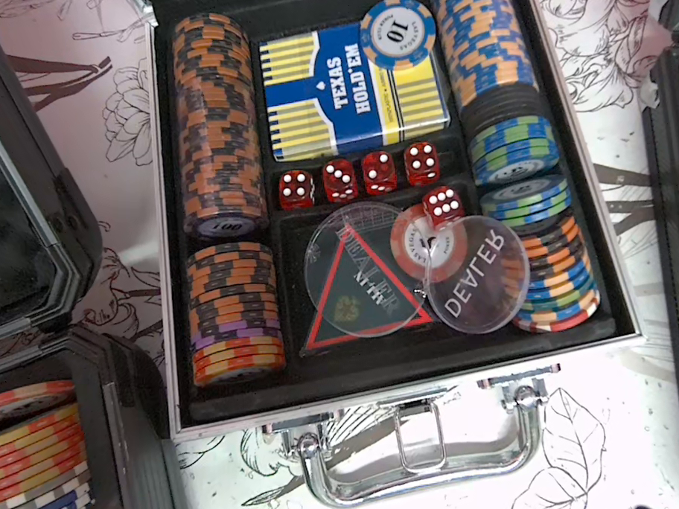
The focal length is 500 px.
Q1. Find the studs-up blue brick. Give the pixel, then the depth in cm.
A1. No studs-up blue brick in view

Q2. Give me the depth of the spot at x=210, y=388. Measure in cm.
A2. 22.5cm

Q3. Depth estimate for the spot at x=419, y=456, please. Measure in cm.
A3. 22.9cm

